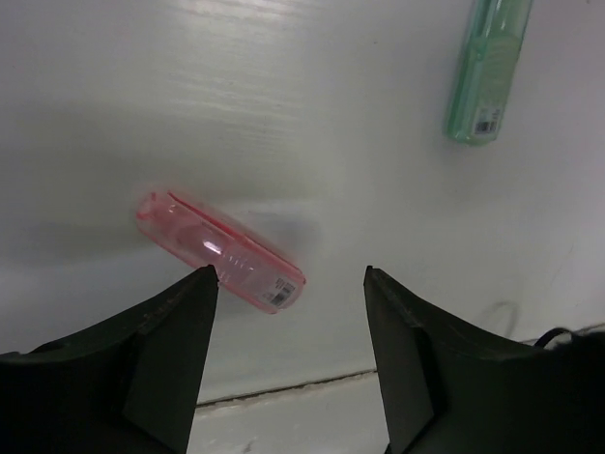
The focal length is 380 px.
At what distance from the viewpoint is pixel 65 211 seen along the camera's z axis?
0.463ft

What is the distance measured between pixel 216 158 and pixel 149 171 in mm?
26

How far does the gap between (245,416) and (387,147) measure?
17.6 cm

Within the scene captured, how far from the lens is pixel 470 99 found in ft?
0.569

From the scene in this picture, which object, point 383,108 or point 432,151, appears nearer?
point 383,108

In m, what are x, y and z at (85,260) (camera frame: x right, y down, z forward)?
(-0.087, 0.013, 0.152)

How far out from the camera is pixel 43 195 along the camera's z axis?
0.446 feet

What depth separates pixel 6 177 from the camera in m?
0.129

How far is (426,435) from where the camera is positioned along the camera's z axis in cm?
7.5

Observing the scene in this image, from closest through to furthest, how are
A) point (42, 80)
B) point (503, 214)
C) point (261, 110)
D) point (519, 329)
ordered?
point (42, 80)
point (261, 110)
point (503, 214)
point (519, 329)

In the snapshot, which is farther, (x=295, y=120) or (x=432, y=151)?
(x=432, y=151)

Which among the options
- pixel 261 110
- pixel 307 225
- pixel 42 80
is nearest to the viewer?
pixel 42 80

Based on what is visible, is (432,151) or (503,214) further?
(503,214)

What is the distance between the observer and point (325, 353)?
0.764 ft

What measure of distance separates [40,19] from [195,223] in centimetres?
8.2

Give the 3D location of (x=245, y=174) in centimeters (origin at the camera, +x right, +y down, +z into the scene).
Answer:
(-2.4, -2.2, 16.1)

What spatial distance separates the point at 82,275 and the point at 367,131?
0.137 meters

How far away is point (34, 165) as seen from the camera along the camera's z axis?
131 millimetres

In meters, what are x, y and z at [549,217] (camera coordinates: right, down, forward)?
(0.170, -0.006, 0.256)

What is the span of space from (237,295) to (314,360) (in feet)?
0.270

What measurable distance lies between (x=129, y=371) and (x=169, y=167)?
0.090m

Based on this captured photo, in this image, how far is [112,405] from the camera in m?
0.070

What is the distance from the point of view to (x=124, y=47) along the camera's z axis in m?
0.125
